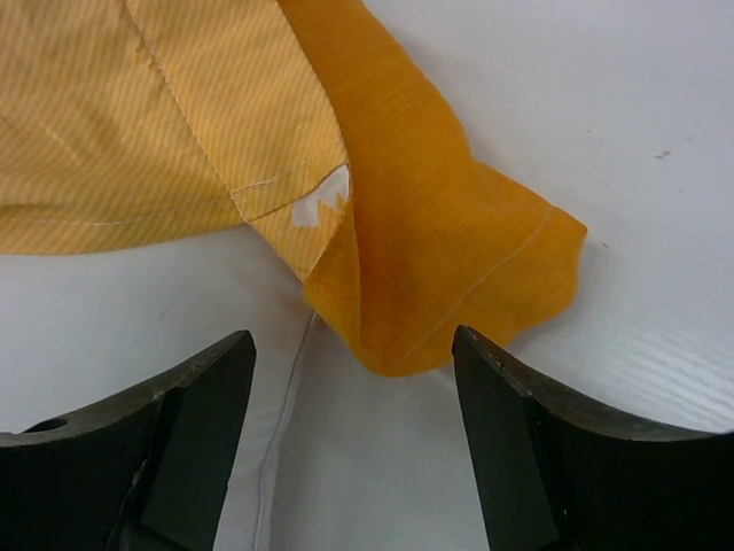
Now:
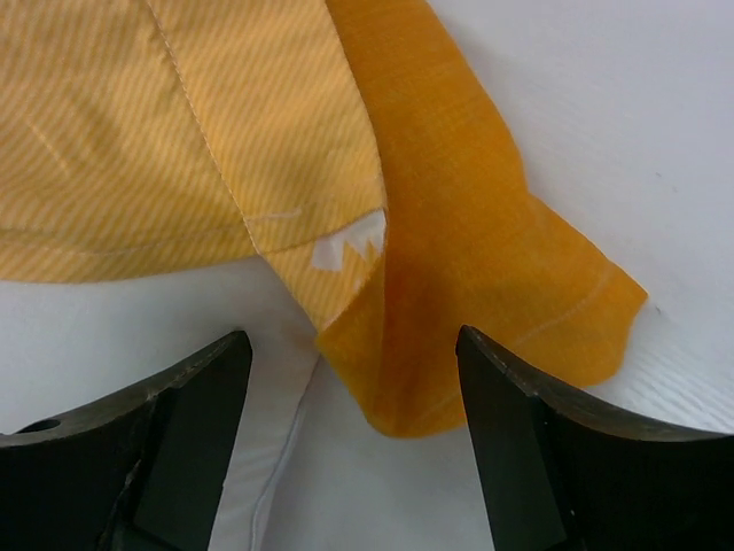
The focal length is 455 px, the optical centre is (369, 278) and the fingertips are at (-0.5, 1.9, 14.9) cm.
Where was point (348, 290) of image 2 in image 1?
[325, 238]
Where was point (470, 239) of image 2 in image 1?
[426, 194]
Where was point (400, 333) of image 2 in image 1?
[376, 281]
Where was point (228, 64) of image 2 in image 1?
[205, 64]
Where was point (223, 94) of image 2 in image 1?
[202, 89]
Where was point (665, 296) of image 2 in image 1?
[606, 231]
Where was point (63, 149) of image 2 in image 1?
[73, 144]
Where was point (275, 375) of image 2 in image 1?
[271, 334]
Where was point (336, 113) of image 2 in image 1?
[299, 93]
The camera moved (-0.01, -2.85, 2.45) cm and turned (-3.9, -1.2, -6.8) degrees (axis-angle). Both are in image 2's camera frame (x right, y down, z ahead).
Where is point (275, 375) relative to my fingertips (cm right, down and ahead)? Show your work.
In image 1: (271, 334)
Lens distortion: small
Corrected for the turn = (271, 334) rotated by (3.9, 1.2, 6.8) degrees = (277, 291)
Shift in y = 291 − 375 = -84 px
Pixels from centre = 291 − 278 = 13 px
Depth = (focal length × move down − pixels from centre × move ahead) / shift = (455 × (-2.85) − 13 × 2.45) / (-84) = (-1296.75 − 31.85) / (-84) = -1328.6 / (-84) = 15.8 cm
Right of the camera = (x − centre x) × depth / focal length = (275 − 369) × 15.8 / 455 = -3.3 cm
Down from the camera = (y − centre y) × depth / focal length = (375 − 278) × 15.8 / 455 = 3.4 cm
Offset = (right, down, depth) − fingertips = (-3.3, 3.4, 15.8) − (-0.5, 1.9, 14.9) = (-2.8, 1.5, 0.9) cm
Between the fingers? maybe
